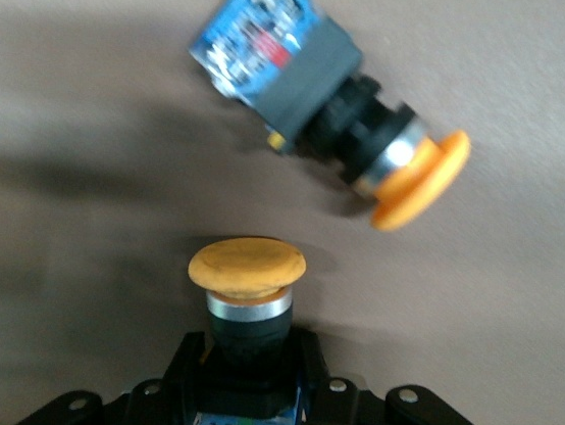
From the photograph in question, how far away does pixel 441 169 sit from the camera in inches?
4.21

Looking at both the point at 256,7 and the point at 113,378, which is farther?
the point at 113,378

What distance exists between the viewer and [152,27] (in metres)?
0.139

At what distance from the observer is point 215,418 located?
13.5cm

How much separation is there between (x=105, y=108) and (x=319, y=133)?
8.5 centimetres

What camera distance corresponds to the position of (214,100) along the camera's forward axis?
5.59 inches

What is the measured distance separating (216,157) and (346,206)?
5.1 centimetres

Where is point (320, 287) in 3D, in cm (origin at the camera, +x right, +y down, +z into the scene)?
(1.5, 2.9, 15.2)

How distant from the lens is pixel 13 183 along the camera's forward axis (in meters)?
0.157

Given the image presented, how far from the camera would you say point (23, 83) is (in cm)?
14.8

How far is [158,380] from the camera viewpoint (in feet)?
0.394

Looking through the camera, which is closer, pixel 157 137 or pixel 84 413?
pixel 84 413

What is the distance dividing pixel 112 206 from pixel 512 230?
5.88 inches

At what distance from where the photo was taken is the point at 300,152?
142 millimetres

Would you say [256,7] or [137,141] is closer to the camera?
[256,7]

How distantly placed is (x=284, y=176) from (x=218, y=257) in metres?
0.038

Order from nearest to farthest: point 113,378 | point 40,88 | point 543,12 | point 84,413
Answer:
1. point 84,413
2. point 543,12
3. point 40,88
4. point 113,378

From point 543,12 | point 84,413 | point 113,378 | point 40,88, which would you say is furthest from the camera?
point 113,378

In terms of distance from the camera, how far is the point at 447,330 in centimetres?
15.0

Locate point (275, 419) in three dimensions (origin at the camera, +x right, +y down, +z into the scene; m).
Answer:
(-0.002, 0.070, 0.133)

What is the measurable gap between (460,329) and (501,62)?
96mm

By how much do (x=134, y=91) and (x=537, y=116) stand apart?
142 mm

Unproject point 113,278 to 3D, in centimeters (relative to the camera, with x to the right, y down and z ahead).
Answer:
(-6.9, 2.7, 16.0)
